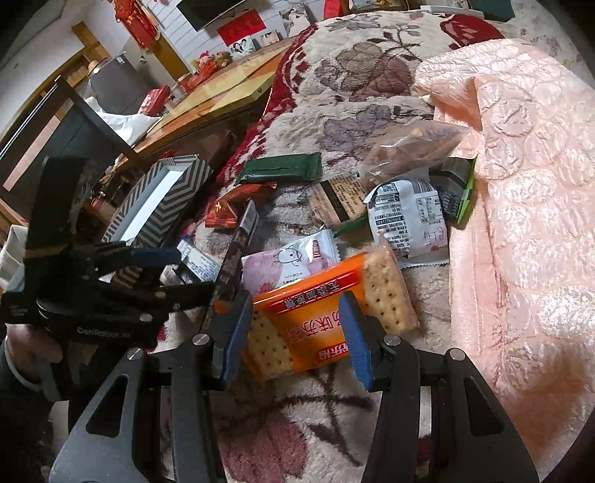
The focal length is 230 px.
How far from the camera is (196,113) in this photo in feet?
2.052

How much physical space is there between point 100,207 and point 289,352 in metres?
2.750

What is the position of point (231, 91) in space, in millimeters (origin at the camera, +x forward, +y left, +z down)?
(584, 197, -475)

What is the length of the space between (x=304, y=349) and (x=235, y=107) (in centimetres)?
58.9

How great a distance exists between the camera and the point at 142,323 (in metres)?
0.093

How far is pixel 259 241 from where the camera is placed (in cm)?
20.2

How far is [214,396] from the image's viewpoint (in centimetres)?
15.2

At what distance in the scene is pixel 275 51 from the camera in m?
0.824

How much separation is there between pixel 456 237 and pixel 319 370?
134mm

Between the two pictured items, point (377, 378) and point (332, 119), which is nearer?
point (377, 378)

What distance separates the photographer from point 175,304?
0.128 metres

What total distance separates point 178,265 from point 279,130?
0.244 meters

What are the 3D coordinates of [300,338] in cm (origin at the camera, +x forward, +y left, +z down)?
(13.4, -0.4, 5.9)

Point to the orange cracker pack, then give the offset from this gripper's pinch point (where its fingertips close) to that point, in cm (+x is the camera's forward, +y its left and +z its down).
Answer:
(316, 320), offset (0.4, -1.2, 1.0)

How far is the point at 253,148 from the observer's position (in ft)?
1.068

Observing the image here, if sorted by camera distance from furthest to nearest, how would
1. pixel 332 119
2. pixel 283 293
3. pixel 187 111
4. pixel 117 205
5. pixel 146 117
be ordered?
pixel 117 205, pixel 146 117, pixel 187 111, pixel 332 119, pixel 283 293

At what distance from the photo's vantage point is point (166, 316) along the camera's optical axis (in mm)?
117

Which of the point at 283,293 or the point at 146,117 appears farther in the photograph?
the point at 146,117
